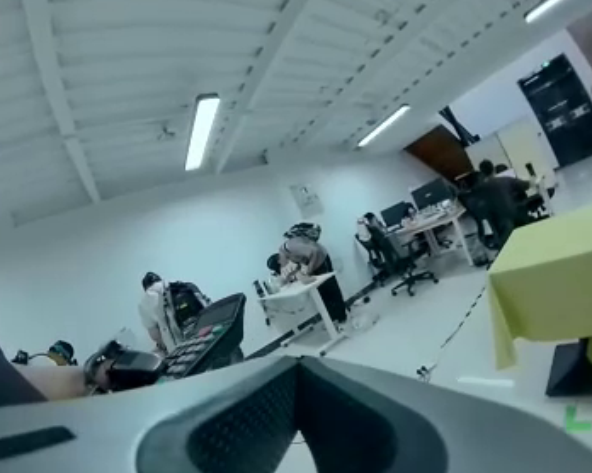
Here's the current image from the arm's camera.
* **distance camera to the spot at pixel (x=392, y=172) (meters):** 5.50
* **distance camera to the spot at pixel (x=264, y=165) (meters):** 4.07
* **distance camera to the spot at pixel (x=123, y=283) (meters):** 2.69
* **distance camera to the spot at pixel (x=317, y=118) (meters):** 3.68
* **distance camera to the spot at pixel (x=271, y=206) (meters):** 3.89
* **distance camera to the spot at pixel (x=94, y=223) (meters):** 2.71
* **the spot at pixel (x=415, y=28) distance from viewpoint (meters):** 2.12
